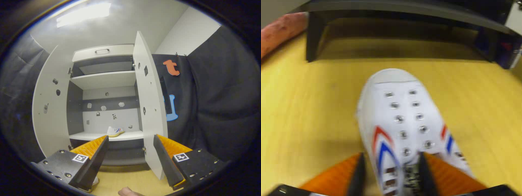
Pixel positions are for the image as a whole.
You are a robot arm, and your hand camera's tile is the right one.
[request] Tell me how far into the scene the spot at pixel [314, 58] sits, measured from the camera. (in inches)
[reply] That's 11 inches.
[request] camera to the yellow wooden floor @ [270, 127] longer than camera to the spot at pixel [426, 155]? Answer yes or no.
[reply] yes
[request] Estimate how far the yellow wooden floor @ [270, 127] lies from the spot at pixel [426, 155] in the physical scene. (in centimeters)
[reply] 19 centimeters
